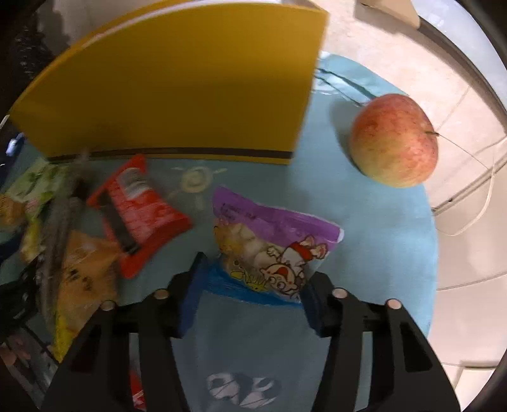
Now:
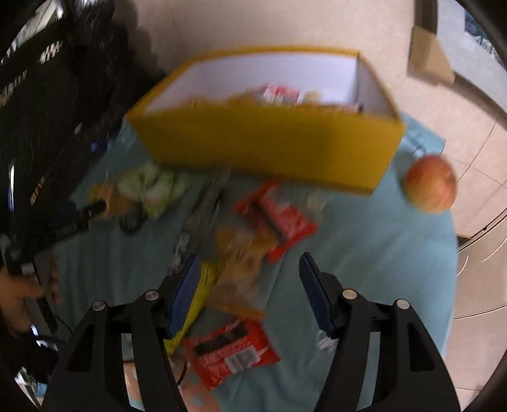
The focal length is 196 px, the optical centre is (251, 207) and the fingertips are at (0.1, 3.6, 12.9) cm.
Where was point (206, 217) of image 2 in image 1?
[55, 225]
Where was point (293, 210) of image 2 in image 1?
[151, 197]
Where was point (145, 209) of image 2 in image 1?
[27, 215]
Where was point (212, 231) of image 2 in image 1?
[65, 243]
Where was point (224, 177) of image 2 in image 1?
[80, 164]
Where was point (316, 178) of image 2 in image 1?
[201, 148]
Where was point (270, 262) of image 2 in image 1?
[126, 277]
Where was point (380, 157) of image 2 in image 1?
[294, 90]
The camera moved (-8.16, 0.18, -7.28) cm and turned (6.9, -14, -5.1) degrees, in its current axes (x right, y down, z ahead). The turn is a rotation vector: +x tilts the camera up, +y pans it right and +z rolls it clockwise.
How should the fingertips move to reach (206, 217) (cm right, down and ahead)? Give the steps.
Same point in image 1: (55, 225)
Lens distortion: too large to triangulate
Depth ≈ 21.4 cm
Right of the camera = (x − centre x) × depth / focal length = (206 − 251) × 21.4 / 196 = -4.9 cm
Down from the camera = (y − centre y) × depth / focal length = (217 − 207) × 21.4 / 196 = 1.1 cm
From the fingertips = (right, down, depth) − fingertips = (-4.9, 1.1, 21.4) − (0.1, 3.6, 12.9) = (-5.0, -2.5, 8.5) cm
Is that point where the fingertips would close? no
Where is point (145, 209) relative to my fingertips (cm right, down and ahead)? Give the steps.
Same point in image 1: (27, 215)
Lens distortion: too large to triangulate
Depth ≈ 23.5 cm
Right of the camera ≈ -14.1 cm
Down from the camera ≈ 0.3 cm
From the fingertips = (right, down, depth) − fingertips = (-14.1, 0.3, 23.5) − (0.1, 3.6, 12.9) = (-14.2, -3.3, 10.6) cm
Is that point where the fingertips would close? no
